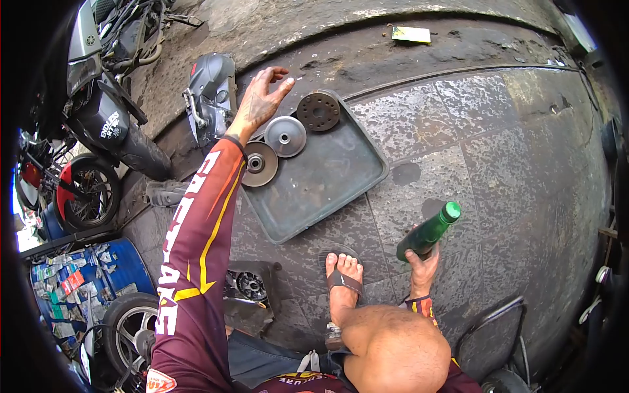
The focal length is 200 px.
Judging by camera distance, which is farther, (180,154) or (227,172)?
(180,154)

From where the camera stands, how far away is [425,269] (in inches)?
13.83

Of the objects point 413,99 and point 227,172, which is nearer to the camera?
point 227,172

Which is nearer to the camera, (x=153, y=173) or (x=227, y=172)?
(x=227, y=172)

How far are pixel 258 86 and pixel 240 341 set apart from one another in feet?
1.856

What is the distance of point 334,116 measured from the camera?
0.470 metres

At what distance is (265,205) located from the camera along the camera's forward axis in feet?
1.809

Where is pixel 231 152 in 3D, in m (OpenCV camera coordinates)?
(-0.137, -0.064, 0.273)

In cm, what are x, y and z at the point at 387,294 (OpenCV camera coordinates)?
(18.5, 28.9, 52.1)

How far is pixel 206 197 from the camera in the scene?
0.243 metres

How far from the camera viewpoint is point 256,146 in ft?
1.648

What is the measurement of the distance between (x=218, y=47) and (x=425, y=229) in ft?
3.242

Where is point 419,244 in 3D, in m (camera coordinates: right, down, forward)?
(0.175, 0.091, 0.336)

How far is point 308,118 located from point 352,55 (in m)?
0.305

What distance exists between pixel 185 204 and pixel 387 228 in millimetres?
458

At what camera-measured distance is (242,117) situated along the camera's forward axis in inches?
11.17

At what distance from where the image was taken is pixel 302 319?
0.582 m

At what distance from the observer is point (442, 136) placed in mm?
456

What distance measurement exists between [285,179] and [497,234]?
0.665 meters

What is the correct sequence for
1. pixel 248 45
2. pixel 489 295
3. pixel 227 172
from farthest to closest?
pixel 248 45 > pixel 489 295 > pixel 227 172

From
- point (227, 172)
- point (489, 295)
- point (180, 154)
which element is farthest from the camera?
point (180, 154)

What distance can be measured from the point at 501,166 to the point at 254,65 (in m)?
0.874

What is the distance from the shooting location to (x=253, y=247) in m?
0.589
